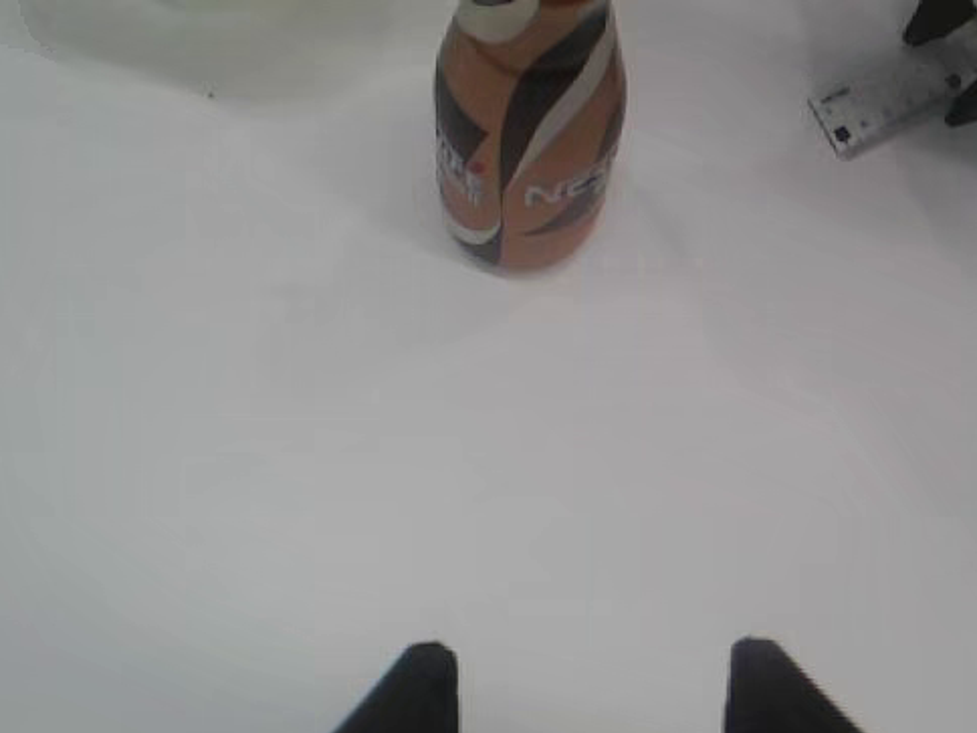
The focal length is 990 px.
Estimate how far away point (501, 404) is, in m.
0.346
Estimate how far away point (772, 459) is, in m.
0.352
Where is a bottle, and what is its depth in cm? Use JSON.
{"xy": [529, 81], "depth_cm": 25.9}
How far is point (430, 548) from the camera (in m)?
0.331
